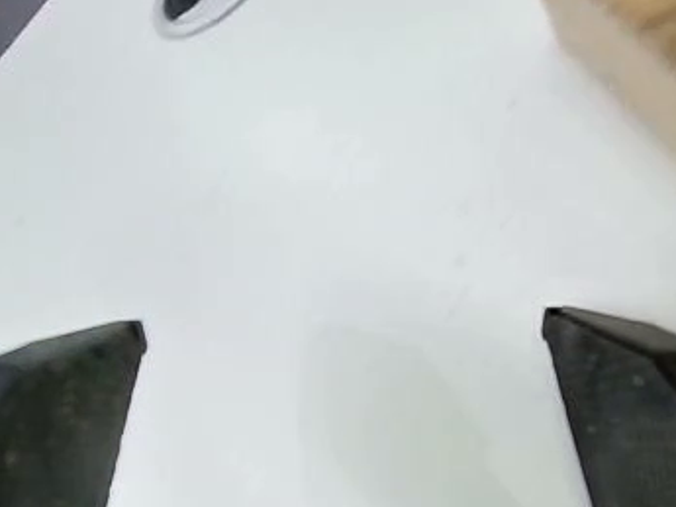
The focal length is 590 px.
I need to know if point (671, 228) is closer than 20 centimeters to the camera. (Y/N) Y
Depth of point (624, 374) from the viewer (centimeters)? 7.6
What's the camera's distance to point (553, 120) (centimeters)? 13.9
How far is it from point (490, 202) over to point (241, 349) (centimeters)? 7.0
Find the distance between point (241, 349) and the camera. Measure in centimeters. 15.0
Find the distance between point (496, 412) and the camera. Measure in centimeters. 11.1
